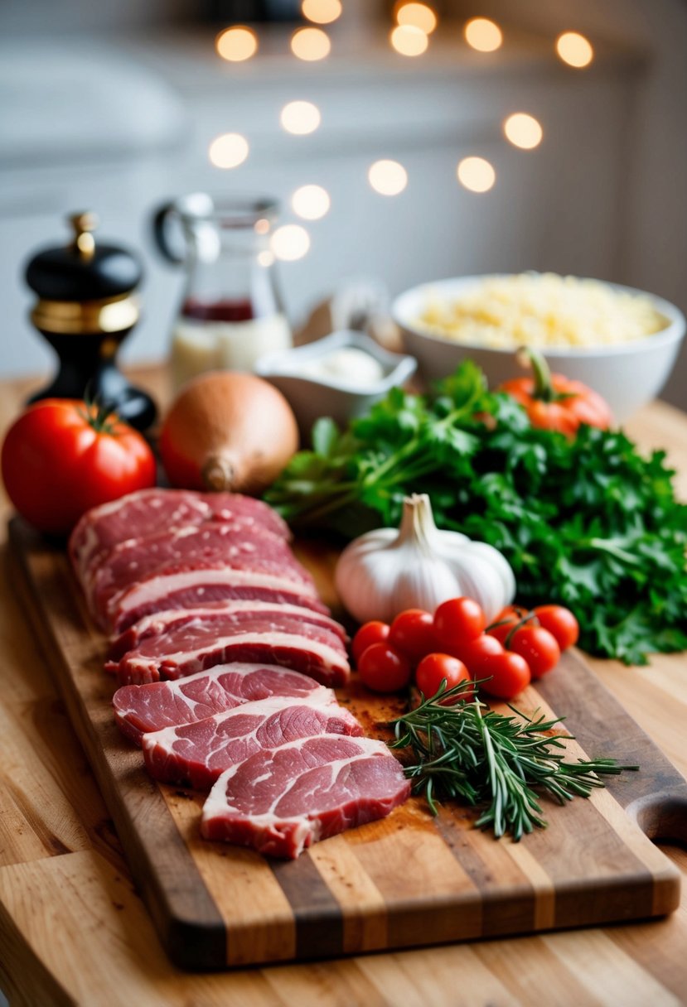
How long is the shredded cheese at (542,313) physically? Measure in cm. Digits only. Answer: 17.0
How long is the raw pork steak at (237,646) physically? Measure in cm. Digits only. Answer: 12.6
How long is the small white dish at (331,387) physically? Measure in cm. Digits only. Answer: 10.1
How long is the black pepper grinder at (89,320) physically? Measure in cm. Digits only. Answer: 14.1
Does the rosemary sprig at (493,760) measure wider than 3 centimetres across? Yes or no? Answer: Yes
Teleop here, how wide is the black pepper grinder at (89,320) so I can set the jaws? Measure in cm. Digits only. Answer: 6.7
